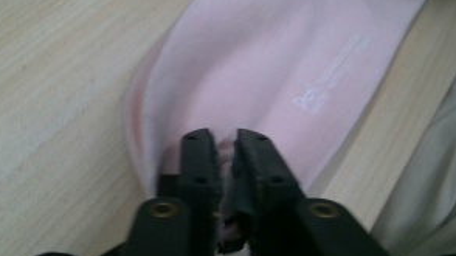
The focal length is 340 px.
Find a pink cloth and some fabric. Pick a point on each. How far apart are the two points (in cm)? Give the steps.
Pink cloth: at (267, 62), depth ≈ 12.3 cm
Fabric: at (453, 211), depth ≈ 20.7 cm
Offset in the image plane ≈ 15.3 cm
Depth offset = 20.7 - 12.3 = 8.4 cm
Total distance = √(offset in the image plane² + depth offset²) = √(15.3² + 8.4²) = 17.5 cm
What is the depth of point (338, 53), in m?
0.133
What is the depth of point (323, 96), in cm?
12.4
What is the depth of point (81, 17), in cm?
13.3
